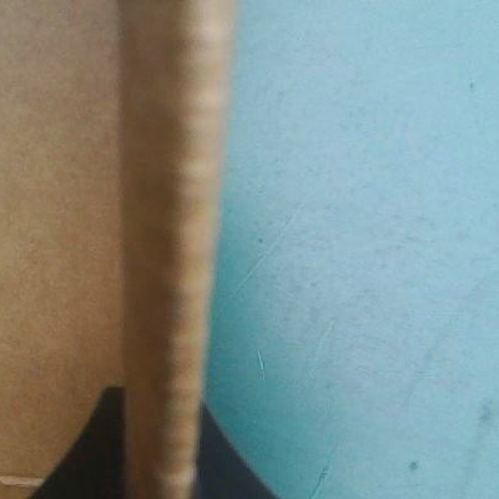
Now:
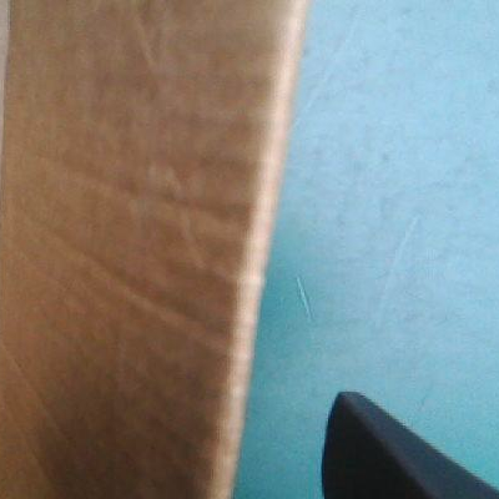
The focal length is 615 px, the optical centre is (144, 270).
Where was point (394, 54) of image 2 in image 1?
[320, 227]
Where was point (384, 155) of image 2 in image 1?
[313, 282]
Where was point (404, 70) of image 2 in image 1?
[325, 236]
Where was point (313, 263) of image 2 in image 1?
[268, 342]
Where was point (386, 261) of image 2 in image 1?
[312, 346]
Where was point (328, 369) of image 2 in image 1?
[273, 414]
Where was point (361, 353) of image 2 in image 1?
[295, 405]
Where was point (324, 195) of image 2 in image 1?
[277, 300]
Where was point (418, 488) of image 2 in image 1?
on the gripper
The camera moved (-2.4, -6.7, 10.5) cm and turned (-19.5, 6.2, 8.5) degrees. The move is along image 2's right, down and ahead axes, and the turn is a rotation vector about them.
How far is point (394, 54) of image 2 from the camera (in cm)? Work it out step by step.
Same point in image 1: (320, 227)
Lens distortion: small
Corrected for the turn = (320, 227) rotated by (19.5, -6.2, -8.5) degrees = (237, -16)
Shift in x = 237 - 394 = -157 px
Pixels from centre = 237 - 144 = 93 px
Depth = (focal length · move right - pixels from centre · move ahead) / shift = (615 · (-2.4) - 93 · 10.5) / (-157) = (-1476 - 976.5) / (-157) = -2452.5 / (-157) = 15.6 cm
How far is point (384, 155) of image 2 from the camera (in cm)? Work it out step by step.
Same point in image 1: (313, 282)
Lens distortion: small
Corrected for the turn = (313, 282) rotated by (19.5, -6.2, -8.5) degrees = (235, 47)
Shift in x = 235 - 384 = -149 px
Pixels from centre = 235 - 144 = 91 px
Depth = (focal length · move right - pixels from centre · move ahead) / shift = (615 · (-2.4) - 91 · 10.5) / (-149) = (-1476 - 955.5) / (-149) = -2431.5 / (-149) = 16.3 cm
